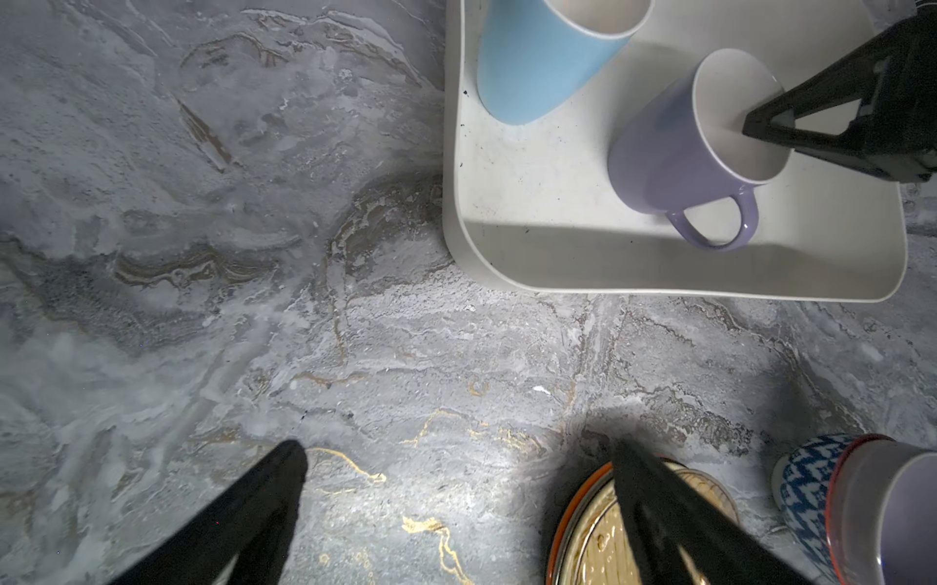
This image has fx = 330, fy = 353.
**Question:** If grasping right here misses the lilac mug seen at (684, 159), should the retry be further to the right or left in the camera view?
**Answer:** right

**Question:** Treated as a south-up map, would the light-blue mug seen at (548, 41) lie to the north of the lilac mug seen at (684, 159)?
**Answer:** no

